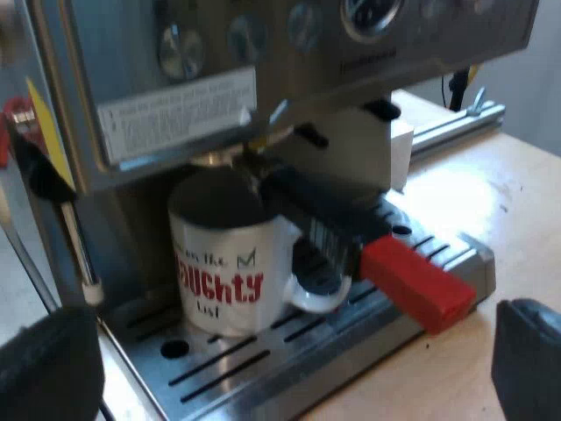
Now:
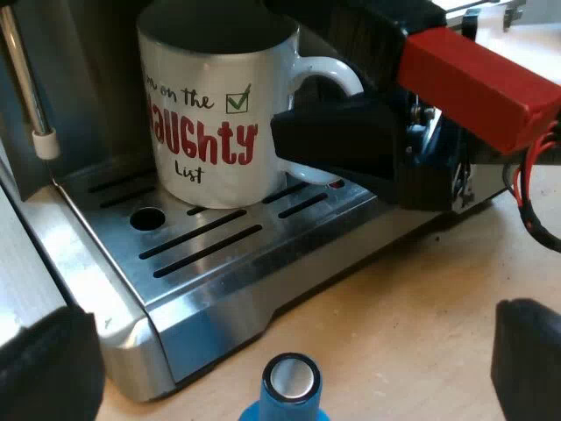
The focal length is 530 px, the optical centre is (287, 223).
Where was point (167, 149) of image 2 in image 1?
[191, 292]
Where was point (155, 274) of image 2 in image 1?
[182, 400]
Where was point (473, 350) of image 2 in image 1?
out of view
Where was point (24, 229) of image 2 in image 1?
hidden
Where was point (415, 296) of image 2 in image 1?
[407, 403]
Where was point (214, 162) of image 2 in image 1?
[229, 302]
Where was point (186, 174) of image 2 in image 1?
[206, 311]
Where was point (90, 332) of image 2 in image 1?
on the gripper
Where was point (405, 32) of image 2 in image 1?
[361, 245]
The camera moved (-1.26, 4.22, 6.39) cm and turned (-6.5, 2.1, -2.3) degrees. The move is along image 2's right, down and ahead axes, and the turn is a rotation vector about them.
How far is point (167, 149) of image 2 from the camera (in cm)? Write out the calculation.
Same point in image 1: (191, 292)
Lens distortion: small
With the camera's turn undone = (191, 292) rotated by (6.5, -2.1, 2.3) degrees = (170, 227)
Parallax in y = 227 - 149 = 78 px
Pixels from centre = 227 - 223 = 4 px
Depth = (focal length * move down - pixels from centre * move ahead) / parallax = (530 * 4.22 - 4 * 6.39) / 78 = (2236.6 - 25.56) / 78 = 2211.04 / 78 = 28.3 cm
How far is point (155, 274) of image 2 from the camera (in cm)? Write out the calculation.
Same point in image 1: (182, 400)
Lens distortion: small
With the camera's turn undone = (182, 400) rotated by (6.5, -2.1, 2.3) degrees = (159, 332)
Parallax in y = 332 - 274 = 58 px
Pixels from centre = 332 - 223 = 109 px
Depth = (focal length * move down - pixels from centre * move ahead) / parallax = (530 * 4.22 - 109 * 6.39) / 58 = (2236.6 - 696.51) / 58 = 1540.09 / 58 = 26.6 cm
